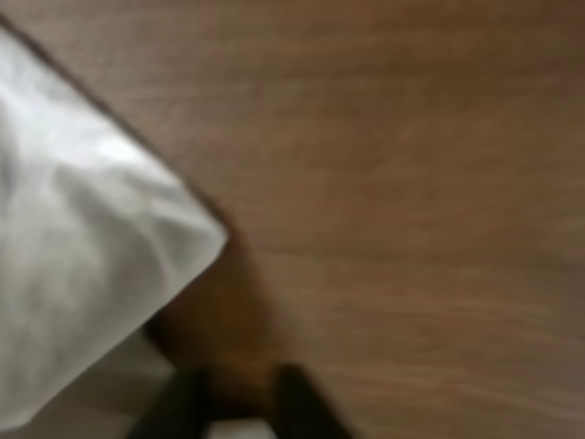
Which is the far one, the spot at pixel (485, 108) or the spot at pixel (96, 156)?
The spot at pixel (96, 156)
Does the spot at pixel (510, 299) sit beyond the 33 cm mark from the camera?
No
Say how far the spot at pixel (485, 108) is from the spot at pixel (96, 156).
14.0 cm
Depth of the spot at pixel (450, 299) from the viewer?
18.7 cm
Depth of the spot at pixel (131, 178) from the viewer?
20.3 cm
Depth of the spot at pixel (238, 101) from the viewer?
18.9 cm
